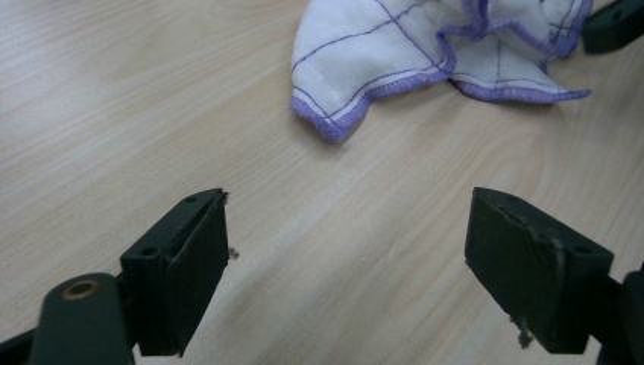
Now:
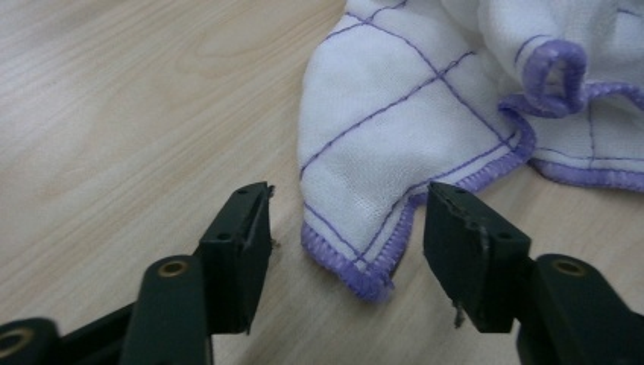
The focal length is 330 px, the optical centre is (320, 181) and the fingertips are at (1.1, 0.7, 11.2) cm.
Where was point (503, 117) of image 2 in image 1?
[437, 46]
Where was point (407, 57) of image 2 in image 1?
[373, 7]
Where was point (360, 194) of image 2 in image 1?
[331, 85]
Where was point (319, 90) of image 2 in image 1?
[311, 22]
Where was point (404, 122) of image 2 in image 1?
[366, 43]
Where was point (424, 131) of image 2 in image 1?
[378, 48]
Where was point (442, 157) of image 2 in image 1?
[387, 62]
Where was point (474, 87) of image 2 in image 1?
[417, 27]
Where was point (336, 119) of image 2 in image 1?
[320, 38]
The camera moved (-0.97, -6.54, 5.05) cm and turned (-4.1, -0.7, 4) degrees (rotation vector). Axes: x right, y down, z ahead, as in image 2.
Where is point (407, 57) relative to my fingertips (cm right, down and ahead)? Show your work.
In image 1: (373, 7)
Lens distortion: small
Corrected for the turn = (373, 7) rotated by (4.1, 0.7, -4) degrees = (366, -28)
Shift in y = -28 - 57 = -85 px
Pixels from centre = -28 - 181 = -209 px
Depth = (focal length * move down - pixels from centre * move ahead) / shift = (330 * (-6.54) - (-209) * 5.05) / (-85) = (-2158.2 - (-1055.45)) / (-85) = -1102.75 / (-85) = 13.0 cm
Right of the camera = (x - centre x) * depth / focal length = (407 - 320) * 13.0 / 330 = 3.4 cm
Down from the camera = (y - centre y) * depth / focal length = (57 - 181) * 13.0 / 330 = -4.9 cm
From the fingertips = (right, down, depth) - fingertips = (3.4, -4.9, 13.0) - (1.1, 0.7, 11.2) = (2.3, -5.6, 1.8) cm
Is that point where the fingertips would close? no
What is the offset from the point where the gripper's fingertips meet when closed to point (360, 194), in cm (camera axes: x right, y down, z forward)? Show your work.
In image 1: (331, 85)
Lens distortion: small
Corrected for the turn = (331, 85) rotated by (4.1, 0.7, -4) degrees = (328, 58)
Shift in y = 58 - 194 = -136 px
Pixels from centre = 58 - 181 = -123 px
Depth = (focal length * move down - pixels from centre * move ahead) / shift = (330 * (-6.54) - (-123) * 5.05) / (-136) = (-2158.2 - (-621.15)) / (-136) = -1537.05 / (-136) = 11.3 cm
Right of the camera = (x - centre x) * depth / focal length = (360 - 320) * 11.3 / 330 = 1.4 cm
Down from the camera = (y - centre y) * depth / focal length = (194 - 181) * 11.3 / 330 = 0.4 cm
From the fingertips = (right, down, depth) - fingertips = (1.4, 0.4, 11.3) - (1.1, 0.7, 11.2) = (0.3, -0.3, 0.1) cm
Is that point where the fingertips would close? yes
